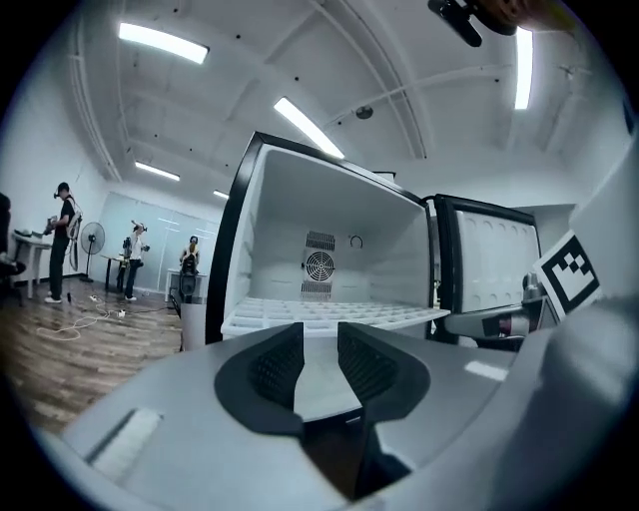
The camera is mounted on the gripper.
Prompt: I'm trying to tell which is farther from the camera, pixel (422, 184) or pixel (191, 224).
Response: Pixel (191, 224).

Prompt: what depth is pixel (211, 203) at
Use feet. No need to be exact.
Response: ~11 ft.

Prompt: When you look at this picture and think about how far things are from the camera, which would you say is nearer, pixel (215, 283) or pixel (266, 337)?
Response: Pixel (266, 337).

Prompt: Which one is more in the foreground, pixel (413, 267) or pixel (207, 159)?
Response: Pixel (413, 267).

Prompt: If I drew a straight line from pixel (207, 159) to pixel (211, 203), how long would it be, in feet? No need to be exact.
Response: ~4 ft.

